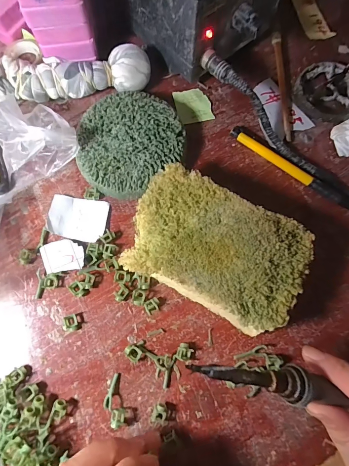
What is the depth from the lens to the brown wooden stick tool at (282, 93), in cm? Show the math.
Edges: (276, 31), (291, 141)
True size across the view ≈ 11.5 cm
Size in pixels = sqrt((291 - 276)^2 + (141 - 31)^2) = 111 px
Focal length ≈ 290 px
Depth = focal length * true size / size in pixels = 290 * 11.5 / 111 = 30.0 cm
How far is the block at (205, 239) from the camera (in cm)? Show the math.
Edges: (136, 210), (302, 292)
True size across the view ≈ 15.4 cm
Size in pixels = sqrt((302 - 136)^2 + (292 - 210)^2) = 185 px
Depth = focal length * true size / size in pixels = 290 * 15.4 / 185 = 24.1 cm
